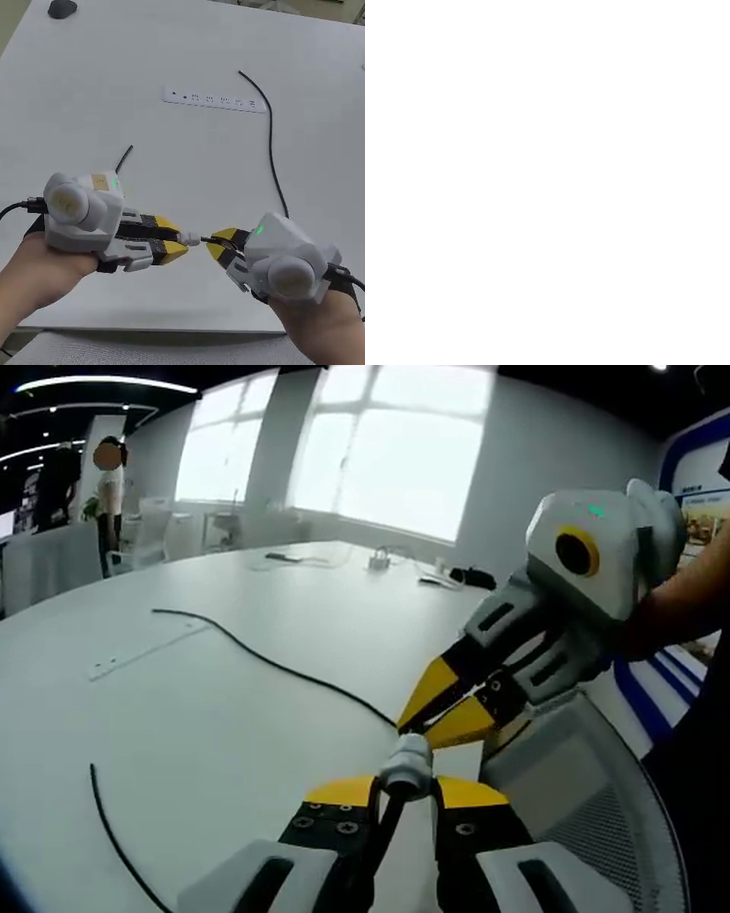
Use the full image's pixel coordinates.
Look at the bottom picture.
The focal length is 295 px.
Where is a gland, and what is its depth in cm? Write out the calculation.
Position in the image: (407, 759)
Endpoints: (388, 759), (432, 774)
Apparent span = √((432 − 388)² + (774 − 759)²) = 46 px
Actual span ≈ 1.8 cm
Distance = focal length × actual span / apparent span = 295 × 1.8 / 46 = 11.5 cm
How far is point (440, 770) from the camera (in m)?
0.35
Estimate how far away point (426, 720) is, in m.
0.17
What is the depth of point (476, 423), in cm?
193.5
